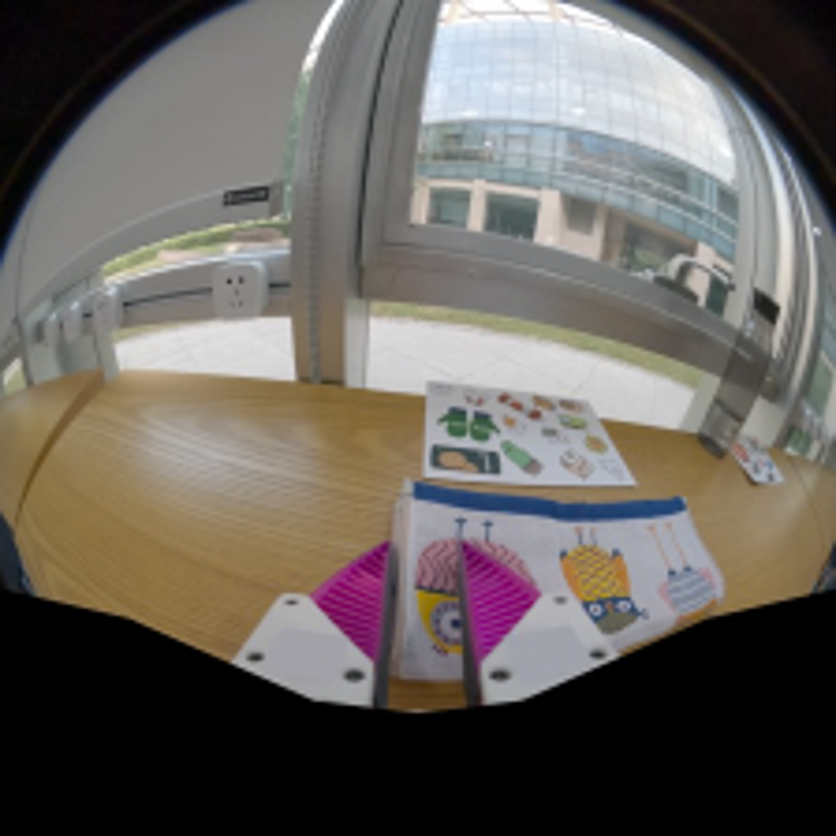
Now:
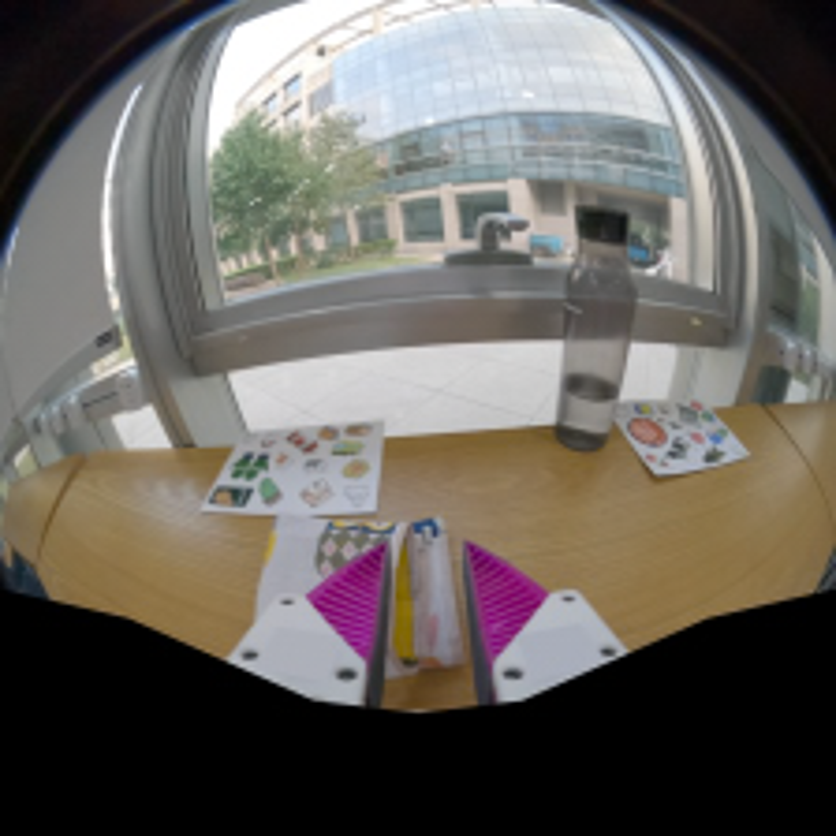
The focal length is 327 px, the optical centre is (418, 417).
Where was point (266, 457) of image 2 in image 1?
[487, 416]
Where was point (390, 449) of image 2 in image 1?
[609, 430]
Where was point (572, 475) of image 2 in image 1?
[719, 472]
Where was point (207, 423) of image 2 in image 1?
[353, 360]
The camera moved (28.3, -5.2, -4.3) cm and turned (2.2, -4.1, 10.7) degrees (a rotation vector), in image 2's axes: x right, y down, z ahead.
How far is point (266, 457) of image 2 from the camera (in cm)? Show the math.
Same point in image 1: (487, 416)
Lens distortion: too large to triangulate
Depth ≈ 37.2 cm
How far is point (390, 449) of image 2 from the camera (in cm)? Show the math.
Same point in image 1: (609, 430)
Lens distortion: too large to triangulate
Depth ≈ 36.7 cm
